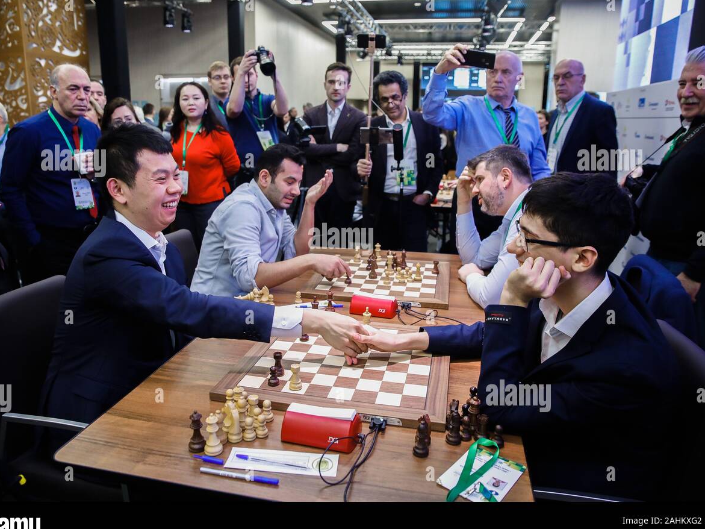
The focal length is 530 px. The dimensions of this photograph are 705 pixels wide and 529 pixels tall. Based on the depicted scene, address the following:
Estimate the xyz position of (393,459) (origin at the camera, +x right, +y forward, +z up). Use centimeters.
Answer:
(10, 124, -46)

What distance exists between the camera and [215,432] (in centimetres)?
127

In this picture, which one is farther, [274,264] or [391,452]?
[274,264]

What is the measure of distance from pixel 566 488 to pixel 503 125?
9.23 feet

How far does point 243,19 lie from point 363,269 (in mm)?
9878

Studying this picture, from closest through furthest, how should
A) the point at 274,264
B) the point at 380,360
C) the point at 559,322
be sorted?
the point at 559,322 → the point at 380,360 → the point at 274,264

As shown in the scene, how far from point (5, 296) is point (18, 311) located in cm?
7

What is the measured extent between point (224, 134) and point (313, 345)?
9.33 ft

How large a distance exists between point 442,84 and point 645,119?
204 centimetres

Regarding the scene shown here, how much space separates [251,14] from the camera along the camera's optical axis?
11.5 m

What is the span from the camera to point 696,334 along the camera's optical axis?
1772 millimetres

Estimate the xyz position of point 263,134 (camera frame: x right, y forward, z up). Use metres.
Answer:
(-0.77, 4.58, 1.13)

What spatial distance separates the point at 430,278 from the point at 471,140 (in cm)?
152

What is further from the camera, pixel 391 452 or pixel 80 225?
pixel 80 225

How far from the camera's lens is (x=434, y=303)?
2275 mm

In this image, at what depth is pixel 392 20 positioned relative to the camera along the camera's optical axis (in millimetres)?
14764

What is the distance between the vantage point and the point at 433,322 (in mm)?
2088

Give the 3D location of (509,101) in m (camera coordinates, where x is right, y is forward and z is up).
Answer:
(1.09, 3.71, 1.13)

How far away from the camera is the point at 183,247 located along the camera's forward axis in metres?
2.92

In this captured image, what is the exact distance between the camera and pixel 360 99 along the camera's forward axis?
2263 centimetres

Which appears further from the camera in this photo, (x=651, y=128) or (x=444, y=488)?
(x=651, y=128)

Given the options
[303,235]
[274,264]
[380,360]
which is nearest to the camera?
[380,360]

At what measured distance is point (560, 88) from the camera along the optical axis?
14.6 feet
